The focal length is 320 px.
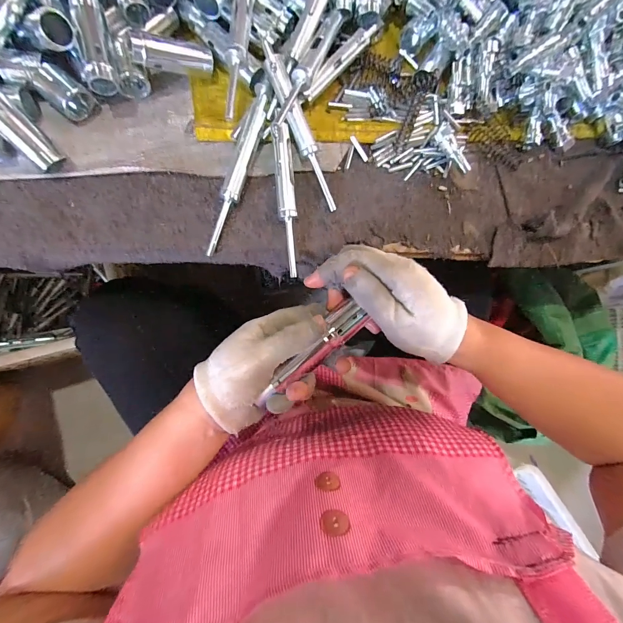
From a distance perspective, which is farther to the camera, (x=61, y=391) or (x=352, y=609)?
(x=61, y=391)

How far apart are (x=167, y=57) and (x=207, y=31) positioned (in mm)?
52

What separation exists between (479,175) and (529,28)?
0.476 ft

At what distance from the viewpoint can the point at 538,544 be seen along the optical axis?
17.3 centimetres

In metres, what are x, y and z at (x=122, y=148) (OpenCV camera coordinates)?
(-0.175, -0.151, 0.298)

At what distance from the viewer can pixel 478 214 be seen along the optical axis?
35.3 centimetres

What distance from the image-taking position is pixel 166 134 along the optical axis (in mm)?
305

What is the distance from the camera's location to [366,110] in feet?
1.10

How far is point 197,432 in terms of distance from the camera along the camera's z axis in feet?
0.80

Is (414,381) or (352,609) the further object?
(414,381)

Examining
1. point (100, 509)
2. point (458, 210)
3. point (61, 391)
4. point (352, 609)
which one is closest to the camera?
point (352, 609)

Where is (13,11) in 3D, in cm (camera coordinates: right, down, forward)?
(-23.8, -23.9, 25.6)

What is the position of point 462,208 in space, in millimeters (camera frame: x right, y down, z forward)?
(165, -112, 351)

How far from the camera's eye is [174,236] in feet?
0.98

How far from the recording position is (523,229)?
347 mm

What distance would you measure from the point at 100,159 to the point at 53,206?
0.193 feet

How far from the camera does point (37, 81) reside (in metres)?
0.27

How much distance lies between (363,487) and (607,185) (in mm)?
437

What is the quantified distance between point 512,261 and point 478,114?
0.16 metres

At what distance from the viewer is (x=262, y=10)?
0.32 m

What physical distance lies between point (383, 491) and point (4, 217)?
37.6 cm

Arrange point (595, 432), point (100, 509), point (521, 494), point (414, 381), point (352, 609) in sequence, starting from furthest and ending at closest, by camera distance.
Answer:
point (414, 381), point (595, 432), point (100, 509), point (521, 494), point (352, 609)

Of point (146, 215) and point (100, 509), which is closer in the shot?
point (100, 509)
